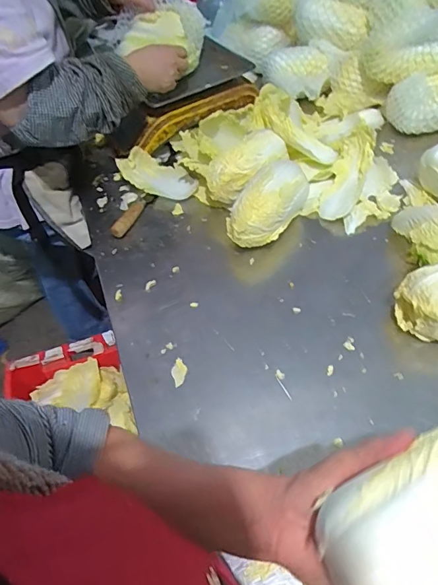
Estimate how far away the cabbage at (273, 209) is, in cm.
74.2
